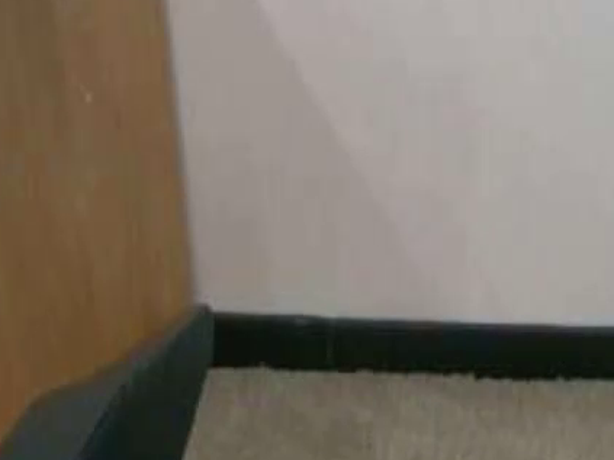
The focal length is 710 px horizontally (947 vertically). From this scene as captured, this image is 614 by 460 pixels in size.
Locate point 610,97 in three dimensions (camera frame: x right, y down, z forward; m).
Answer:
(0.314, -0.104, 0.690)

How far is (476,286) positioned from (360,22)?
0.839 ft

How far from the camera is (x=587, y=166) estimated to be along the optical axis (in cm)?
71.6

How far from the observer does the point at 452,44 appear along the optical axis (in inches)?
27.90

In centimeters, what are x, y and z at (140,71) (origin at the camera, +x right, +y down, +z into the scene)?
(-14.9, -10.9, 68.9)

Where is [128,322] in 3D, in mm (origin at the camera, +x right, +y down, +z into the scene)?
(-155, 63, 672)

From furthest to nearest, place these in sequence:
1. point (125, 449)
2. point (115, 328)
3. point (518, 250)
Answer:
point (518, 250)
point (115, 328)
point (125, 449)

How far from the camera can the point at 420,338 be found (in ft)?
2.668

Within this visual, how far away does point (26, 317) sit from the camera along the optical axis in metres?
0.522

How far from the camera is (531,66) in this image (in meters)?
0.698

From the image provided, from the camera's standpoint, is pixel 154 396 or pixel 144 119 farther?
pixel 144 119

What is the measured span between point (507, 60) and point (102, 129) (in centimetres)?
38.4

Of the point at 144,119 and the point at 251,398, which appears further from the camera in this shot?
the point at 251,398

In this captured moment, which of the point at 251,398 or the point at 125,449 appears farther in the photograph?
the point at 251,398

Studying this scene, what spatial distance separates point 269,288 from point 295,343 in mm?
59

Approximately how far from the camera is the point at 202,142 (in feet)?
2.615

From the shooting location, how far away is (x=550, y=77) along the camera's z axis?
69.7cm

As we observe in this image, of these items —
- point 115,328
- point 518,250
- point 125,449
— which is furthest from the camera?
point 518,250

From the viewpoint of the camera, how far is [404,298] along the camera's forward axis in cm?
80.8

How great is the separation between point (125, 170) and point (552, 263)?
445mm

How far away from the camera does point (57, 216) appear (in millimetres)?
560

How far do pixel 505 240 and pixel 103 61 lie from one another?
42.2 cm

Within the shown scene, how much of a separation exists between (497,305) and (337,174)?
21.3 cm
